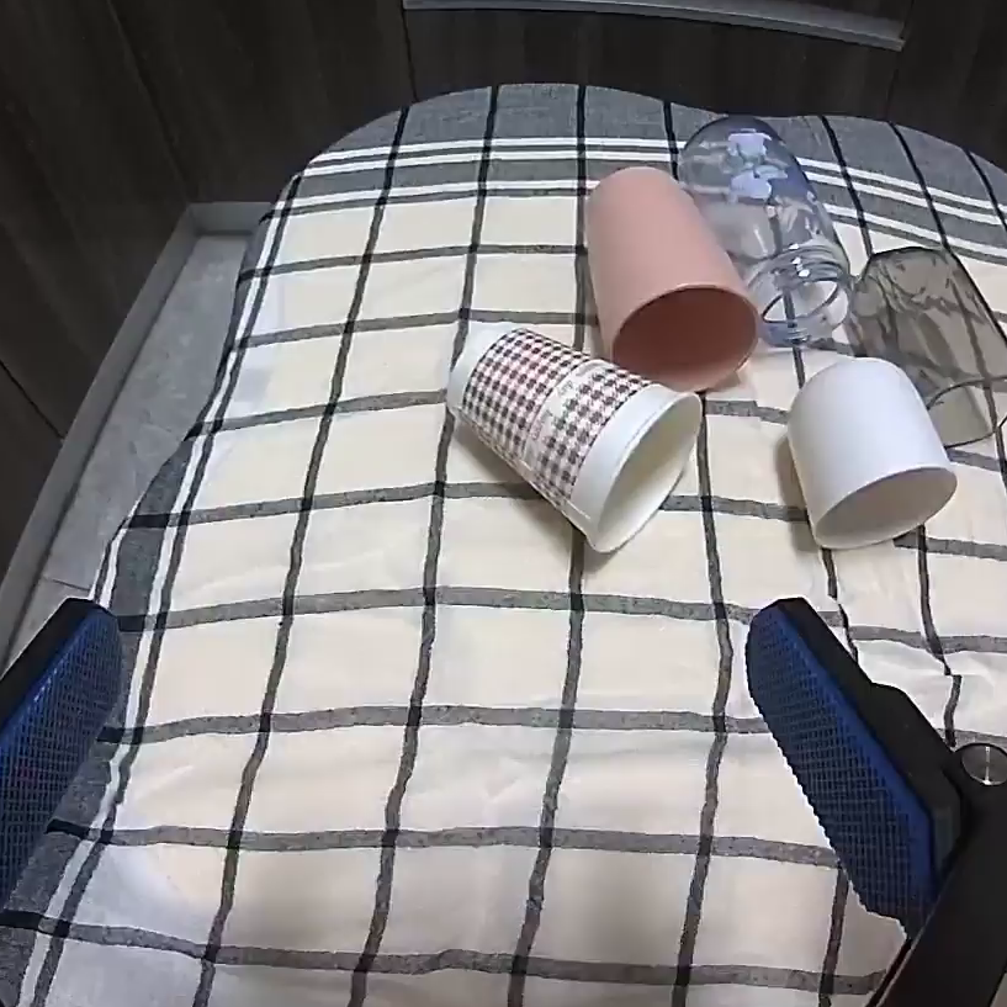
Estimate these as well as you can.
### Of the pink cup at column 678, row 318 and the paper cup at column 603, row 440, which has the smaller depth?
The paper cup.

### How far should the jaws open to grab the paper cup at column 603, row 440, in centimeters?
5.9 centimeters.

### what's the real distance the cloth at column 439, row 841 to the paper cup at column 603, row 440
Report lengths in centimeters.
16.7 centimeters.

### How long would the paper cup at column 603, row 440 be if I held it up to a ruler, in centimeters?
11.0 centimeters.

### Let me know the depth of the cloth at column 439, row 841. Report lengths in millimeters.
252 millimeters.

